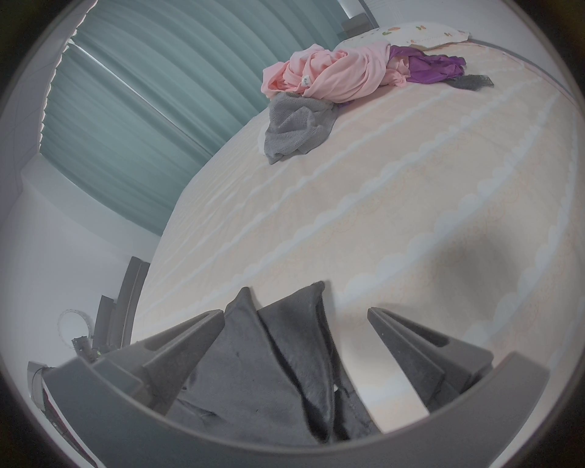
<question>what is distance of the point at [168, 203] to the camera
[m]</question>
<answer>1.656</answer>
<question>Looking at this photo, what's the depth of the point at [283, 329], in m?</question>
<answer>0.119</answer>
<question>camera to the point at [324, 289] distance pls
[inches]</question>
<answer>5.1</answer>
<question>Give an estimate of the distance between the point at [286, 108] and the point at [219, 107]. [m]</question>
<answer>1.295</answer>
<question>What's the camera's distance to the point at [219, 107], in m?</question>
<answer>1.023</answer>
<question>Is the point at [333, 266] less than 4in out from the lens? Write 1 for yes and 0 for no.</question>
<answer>0</answer>
